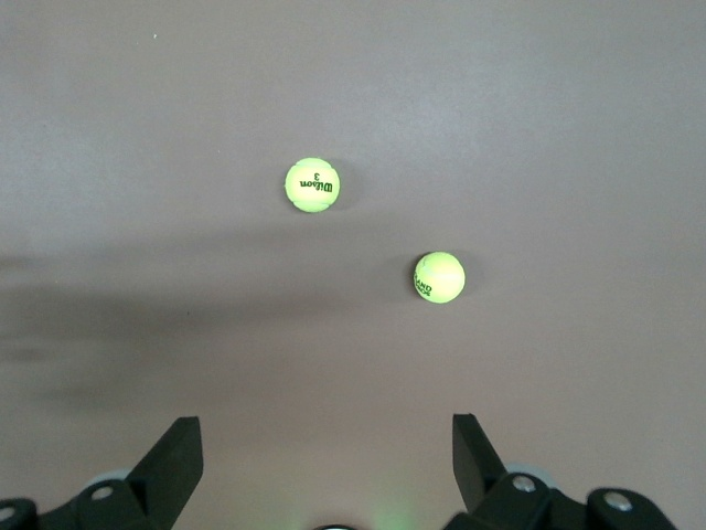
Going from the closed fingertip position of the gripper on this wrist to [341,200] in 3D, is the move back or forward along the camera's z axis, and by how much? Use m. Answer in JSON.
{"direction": "forward", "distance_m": 0.423}

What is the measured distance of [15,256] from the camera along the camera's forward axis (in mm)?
605

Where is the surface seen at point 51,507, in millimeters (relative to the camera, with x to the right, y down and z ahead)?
(-503, 397, 700)

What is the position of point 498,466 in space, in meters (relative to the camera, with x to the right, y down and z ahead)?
(0.039, 0.054, 0.115)

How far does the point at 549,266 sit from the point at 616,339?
0.157 metres

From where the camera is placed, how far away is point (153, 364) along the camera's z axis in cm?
64.4

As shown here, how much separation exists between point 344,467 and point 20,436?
51.7 centimetres

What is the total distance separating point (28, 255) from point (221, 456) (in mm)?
415

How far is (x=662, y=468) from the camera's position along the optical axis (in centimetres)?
68.1

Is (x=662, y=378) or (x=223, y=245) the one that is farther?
(x=662, y=378)

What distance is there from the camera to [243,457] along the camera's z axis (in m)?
0.680

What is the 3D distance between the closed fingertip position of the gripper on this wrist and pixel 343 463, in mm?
577

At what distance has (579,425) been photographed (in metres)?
0.665

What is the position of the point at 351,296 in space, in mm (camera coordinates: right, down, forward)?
(-6, 43, 618)

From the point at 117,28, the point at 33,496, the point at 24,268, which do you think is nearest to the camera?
the point at 117,28

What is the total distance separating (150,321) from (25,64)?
1.224 feet

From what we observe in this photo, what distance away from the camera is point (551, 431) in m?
0.667

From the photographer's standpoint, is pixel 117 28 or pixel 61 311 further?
pixel 61 311

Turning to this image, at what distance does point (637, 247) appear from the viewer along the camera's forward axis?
0.599m

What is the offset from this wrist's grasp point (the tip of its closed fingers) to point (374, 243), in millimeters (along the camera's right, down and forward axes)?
(37, -92, 436)

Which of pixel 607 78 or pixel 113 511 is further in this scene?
pixel 607 78

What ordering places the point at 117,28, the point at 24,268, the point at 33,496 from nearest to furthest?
1. the point at 117,28
2. the point at 24,268
3. the point at 33,496

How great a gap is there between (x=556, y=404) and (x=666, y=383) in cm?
16.9

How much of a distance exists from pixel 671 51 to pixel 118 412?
93.2cm

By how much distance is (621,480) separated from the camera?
2.253 ft

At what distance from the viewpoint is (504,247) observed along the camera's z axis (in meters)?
0.601

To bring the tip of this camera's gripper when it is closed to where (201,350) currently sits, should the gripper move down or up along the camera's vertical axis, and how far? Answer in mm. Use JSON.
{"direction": "down", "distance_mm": 66}
